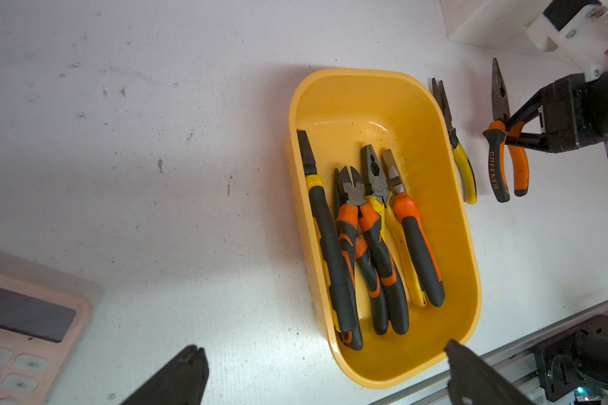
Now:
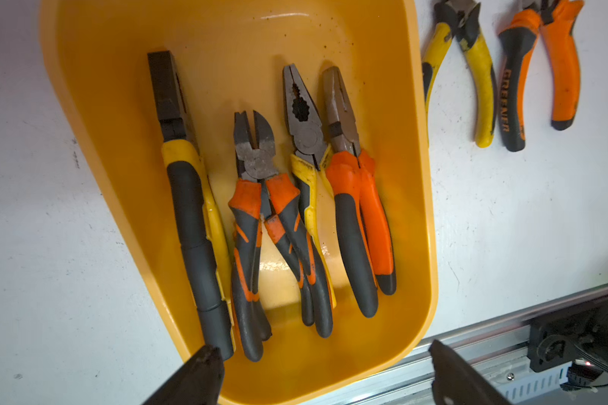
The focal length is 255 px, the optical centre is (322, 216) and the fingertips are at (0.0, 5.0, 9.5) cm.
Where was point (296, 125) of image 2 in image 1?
[372, 177]
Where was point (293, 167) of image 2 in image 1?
[372, 203]
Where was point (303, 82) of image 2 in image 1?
[375, 155]
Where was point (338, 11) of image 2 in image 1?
[389, 122]
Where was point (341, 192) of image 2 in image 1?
[407, 216]
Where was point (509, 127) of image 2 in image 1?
[498, 185]
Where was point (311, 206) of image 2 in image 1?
[382, 230]
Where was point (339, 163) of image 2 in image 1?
[402, 197]
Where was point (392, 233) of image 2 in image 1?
[435, 253]
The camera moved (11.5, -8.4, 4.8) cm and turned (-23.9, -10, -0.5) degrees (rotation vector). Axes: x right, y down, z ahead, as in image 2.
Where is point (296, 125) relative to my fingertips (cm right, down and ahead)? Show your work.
Same point in image 1: (372, 177)
Lens distortion: small
Without the rotation = (372, 177) rotated by (23.9, 10, 0.5) degrees = (436, 47)
Shift in x = 436 − 296 = 140 px
Pixels from centre = 436 − 322 = 114 px
Depth = (focal length × move right − pixels from centre × move ahead) ÷ shift = (255 × 11.5 − 114 × 4.8) ÷ 140 = (2932.5 − 547.2) ÷ 140 = 2385.3 ÷ 140 = 17.0 cm
Right of the camera ≈ -1.7 cm
Down from the camera ≈ -5.7 cm
From the fingertips = (right, down, depth) − fingertips = (-1.7, -5.7, 17.0) − (0.0, 5.0, 9.5) = (-1.7, -10.7, 7.5) cm
Between the fingers? no
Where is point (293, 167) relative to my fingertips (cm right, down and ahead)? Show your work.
Same point in image 1: (372, 203)
Lens distortion: small
Without the rotation = (372, 203) rotated by (23.9, 10, 0.5) degrees = (431, 83)
Shift in x = 431 − 293 = 138 px
Pixels from centre = 431 − 322 = 109 px
Depth = (focal length × move right − pixels from centre × move ahead) ÷ shift = (255 × 11.5 − 109 × 4.8) ÷ 138 = (2932.5 − 523.2) ÷ 138 = 2409.3 ÷ 138 = 17.5 cm
Right of the camera ≈ -1.9 cm
Down from the camera ≈ -3.2 cm
From the fingertips = (right, down, depth) − fingertips = (-1.9, -3.2, 17.5) − (0.0, 5.0, 9.5) = (-1.9, -8.2, 8.0) cm
Between the fingers? no
